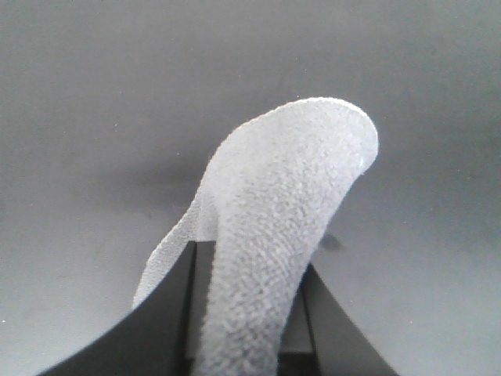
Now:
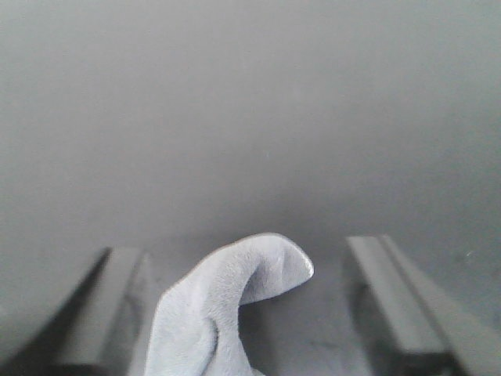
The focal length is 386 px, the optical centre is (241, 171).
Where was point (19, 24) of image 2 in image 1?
out of view
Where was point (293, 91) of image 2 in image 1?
[321, 20]
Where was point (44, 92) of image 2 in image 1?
out of view
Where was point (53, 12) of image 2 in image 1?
out of view
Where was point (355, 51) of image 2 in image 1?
out of view
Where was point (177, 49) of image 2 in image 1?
out of view
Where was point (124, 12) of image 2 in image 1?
out of view
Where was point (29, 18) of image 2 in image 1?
out of view
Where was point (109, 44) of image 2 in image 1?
out of view
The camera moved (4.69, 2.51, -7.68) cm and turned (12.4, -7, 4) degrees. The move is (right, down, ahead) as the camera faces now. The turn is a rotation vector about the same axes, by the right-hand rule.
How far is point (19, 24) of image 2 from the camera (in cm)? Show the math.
Same point in image 1: out of view, so can't triangulate
Depth ~ 46.8 cm
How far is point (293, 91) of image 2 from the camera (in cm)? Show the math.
Same point in image 1: (321, 20)
Lens distortion: small
Corrected for the turn = (321, 20) rotated by (-12.4, 7, -4) degrees = (358, 100)
Disparity in x = 358 - 293 = 65 px
Pixels from centre = 358 - 241 = 117 px
Depth = (focal length * move right - pixels from centre * move ahead) / disparity = (386 * 4.69 - 117 * (-7.68)) / 65 = (1810.34 - (-898.56)) / 65 = 2708.9 / 65 = 41.7 cm
